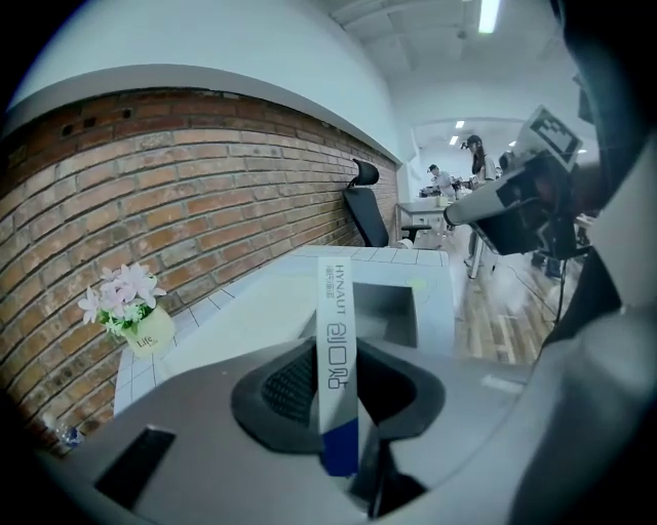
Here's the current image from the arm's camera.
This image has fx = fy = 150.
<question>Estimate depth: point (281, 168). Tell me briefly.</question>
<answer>From where the picture was taken, point (281, 168) is about 611 millimetres away.</answer>
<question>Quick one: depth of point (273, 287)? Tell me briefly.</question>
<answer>The distance from the camera to point (273, 287) is 251 millimetres.</answer>
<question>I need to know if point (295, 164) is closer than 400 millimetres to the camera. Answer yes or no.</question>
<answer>No.</answer>
